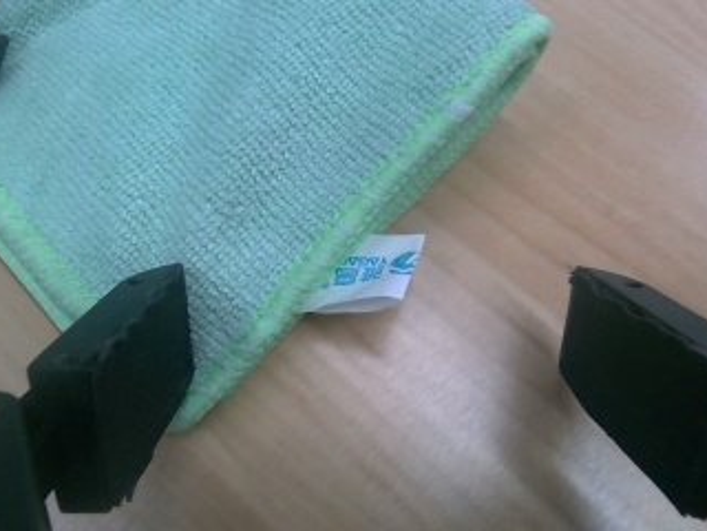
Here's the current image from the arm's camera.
**Question:** how far away is the surface at (283,425) from the camera in this shot
**Answer:** 100 millimeters

**Question:** how far away is the surface at (151,348) from the camera in this shot
**Answer:** 72 millimeters

**Question:** how far away is the surface at (67,175) from the camera in this shot
**Answer:** 115 millimeters

**Question:** how far away is the surface at (82,65) from the camera in this shot
**Answer:** 124 millimeters

